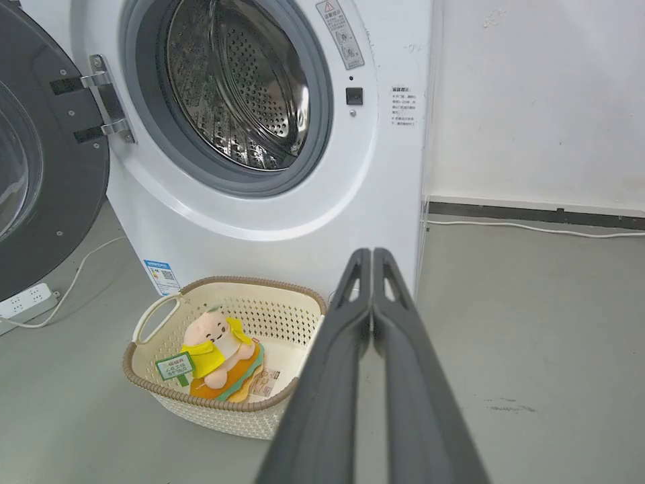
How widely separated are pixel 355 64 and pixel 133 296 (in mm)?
818

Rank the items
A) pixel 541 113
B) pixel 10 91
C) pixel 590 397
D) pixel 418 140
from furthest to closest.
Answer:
pixel 541 113 → pixel 590 397 → pixel 10 91 → pixel 418 140

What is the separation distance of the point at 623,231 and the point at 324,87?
0.978 meters

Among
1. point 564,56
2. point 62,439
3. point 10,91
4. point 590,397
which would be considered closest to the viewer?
point 10,91

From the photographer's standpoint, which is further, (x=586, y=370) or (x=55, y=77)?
(x=586, y=370)

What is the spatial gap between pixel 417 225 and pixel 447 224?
0.574 m

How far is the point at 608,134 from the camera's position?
75.6cm

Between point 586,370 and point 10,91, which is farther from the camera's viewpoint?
point 586,370

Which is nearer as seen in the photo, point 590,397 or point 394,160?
point 394,160

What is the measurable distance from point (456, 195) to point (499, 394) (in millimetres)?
619

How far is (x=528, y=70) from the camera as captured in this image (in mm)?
749

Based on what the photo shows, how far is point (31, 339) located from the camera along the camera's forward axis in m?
0.837

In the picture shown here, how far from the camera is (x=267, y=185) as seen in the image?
0.569m

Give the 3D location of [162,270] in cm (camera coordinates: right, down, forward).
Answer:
(-35.2, 6.3, 77.8)

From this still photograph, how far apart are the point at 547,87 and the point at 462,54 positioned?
22.9 cm

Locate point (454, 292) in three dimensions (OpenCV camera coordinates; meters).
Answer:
(0.319, 0.123, 0.772)

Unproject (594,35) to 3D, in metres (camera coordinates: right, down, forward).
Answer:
(0.618, -0.474, 0.660)

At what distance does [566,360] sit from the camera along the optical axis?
1.911 feet

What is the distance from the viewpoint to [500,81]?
784mm

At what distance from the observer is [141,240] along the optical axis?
2.428 ft

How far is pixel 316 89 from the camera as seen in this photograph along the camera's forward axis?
444 mm

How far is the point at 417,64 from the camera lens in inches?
14.52

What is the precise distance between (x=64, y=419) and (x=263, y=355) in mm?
377
